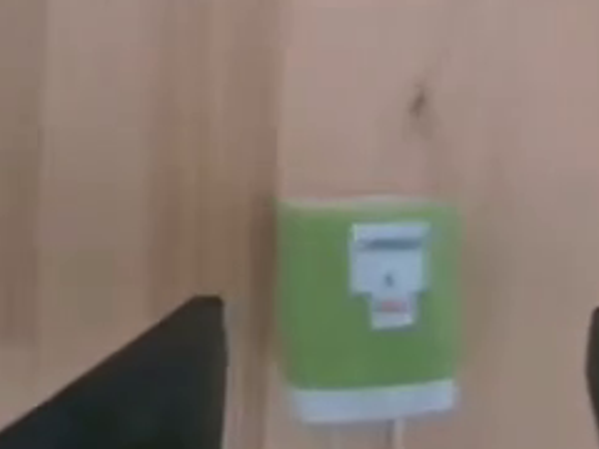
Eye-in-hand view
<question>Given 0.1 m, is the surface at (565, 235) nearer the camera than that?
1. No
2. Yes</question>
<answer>1</answer>
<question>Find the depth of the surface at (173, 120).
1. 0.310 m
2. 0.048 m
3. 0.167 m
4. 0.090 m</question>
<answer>3</answer>
